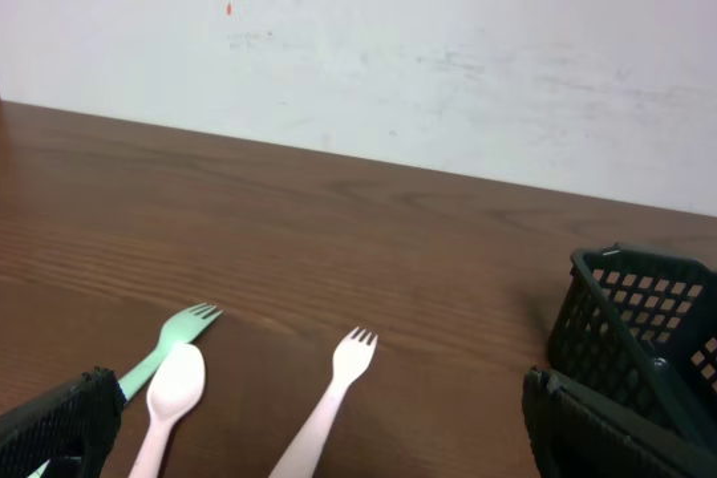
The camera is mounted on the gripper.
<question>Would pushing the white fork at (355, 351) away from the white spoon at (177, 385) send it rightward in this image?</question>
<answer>Yes</answer>
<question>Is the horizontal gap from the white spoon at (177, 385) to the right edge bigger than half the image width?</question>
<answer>Yes</answer>
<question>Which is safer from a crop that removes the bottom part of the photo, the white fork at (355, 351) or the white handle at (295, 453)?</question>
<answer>The white fork</answer>
